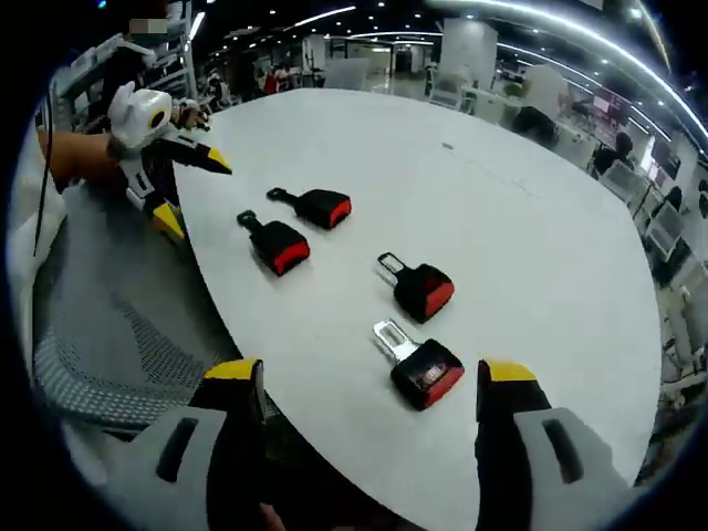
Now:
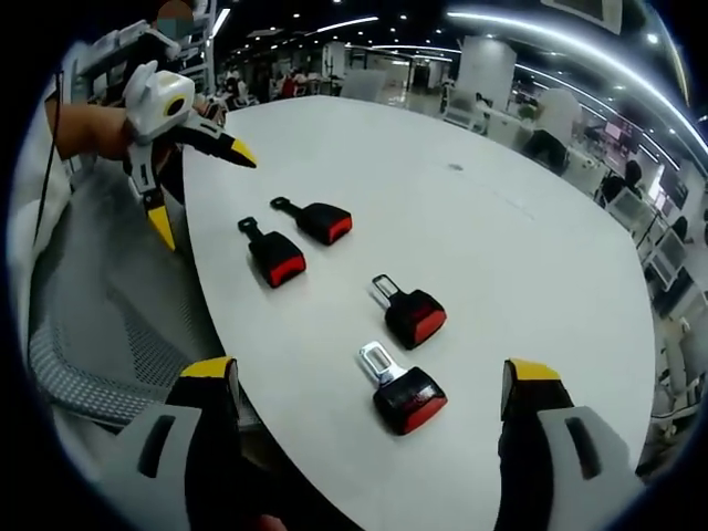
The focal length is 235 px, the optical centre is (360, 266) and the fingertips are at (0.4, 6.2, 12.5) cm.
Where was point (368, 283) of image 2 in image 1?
[374, 262]
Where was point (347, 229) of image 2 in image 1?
[347, 212]
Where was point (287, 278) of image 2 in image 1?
[291, 265]
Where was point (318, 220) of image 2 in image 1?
[317, 206]
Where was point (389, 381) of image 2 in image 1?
[405, 356]
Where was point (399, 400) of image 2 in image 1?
[417, 374]
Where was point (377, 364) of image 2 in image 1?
[392, 341]
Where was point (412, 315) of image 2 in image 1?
[420, 290]
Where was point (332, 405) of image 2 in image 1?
[348, 387]
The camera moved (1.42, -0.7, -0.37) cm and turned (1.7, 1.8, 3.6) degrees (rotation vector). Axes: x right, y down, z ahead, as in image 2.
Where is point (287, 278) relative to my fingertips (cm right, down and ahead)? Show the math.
In image 1: (291, 265)
Lens distortion: small
Corrected for the turn = (291, 265) rotated by (-1.7, -1.8, -3.6) degrees = (283, 277)
Disparity in x = 283 - 287 = -4 px, too small to triangulate
Depth by eye ≈ 26.9 cm
Right of the camera ≈ -8.7 cm
Down from the camera ≈ 1.4 cm
Offset = (right, down, depth) - fingertips = (-8.7, 1.4, 26.9) - (0.4, 6.2, 12.5) = (-9.1, -4.8, 14.4) cm
Between the fingers? no
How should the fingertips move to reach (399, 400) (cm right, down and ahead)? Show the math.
In image 1: (417, 374)
Lens distortion: too large to triangulate
Depth by eye ≈ 16.5 cm
Right of the camera ≈ 3.1 cm
Down from the camera ≈ 10.8 cm
Offset = (right, down, depth) - fingertips = (3.1, 10.8, 16.5) - (0.4, 6.2, 12.5) = (2.7, 4.6, 4.0) cm
Between the fingers? no
